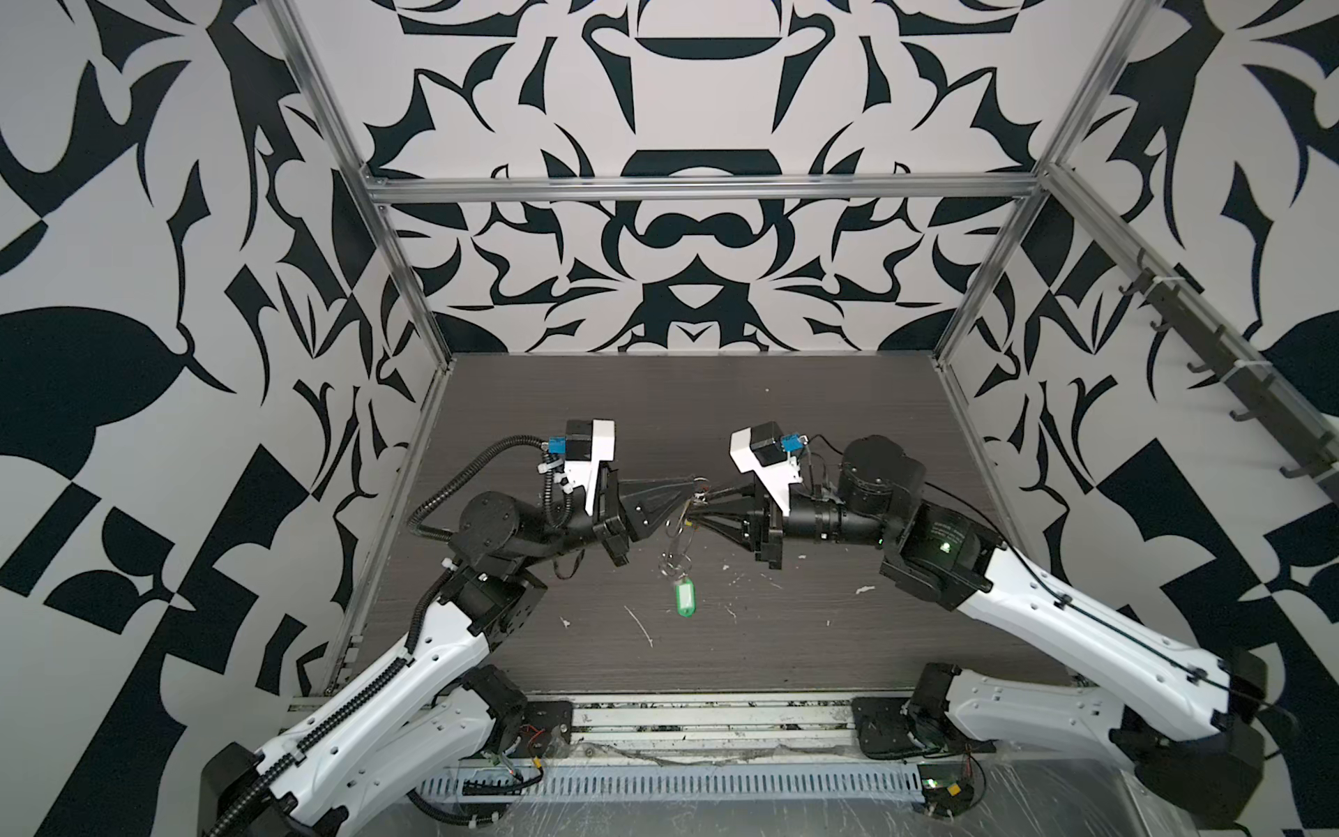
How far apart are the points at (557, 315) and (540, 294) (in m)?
0.065
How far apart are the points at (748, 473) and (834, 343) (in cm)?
86.1
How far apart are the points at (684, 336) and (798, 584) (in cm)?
60.9
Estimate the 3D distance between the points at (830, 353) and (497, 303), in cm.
77.5
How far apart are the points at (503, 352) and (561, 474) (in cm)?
83.4
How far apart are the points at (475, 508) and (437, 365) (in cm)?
89.3
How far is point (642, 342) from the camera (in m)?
1.262
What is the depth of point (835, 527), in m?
0.524
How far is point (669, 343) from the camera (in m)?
1.262
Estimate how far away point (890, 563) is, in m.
0.487
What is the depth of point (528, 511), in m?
0.501
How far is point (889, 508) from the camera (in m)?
0.476
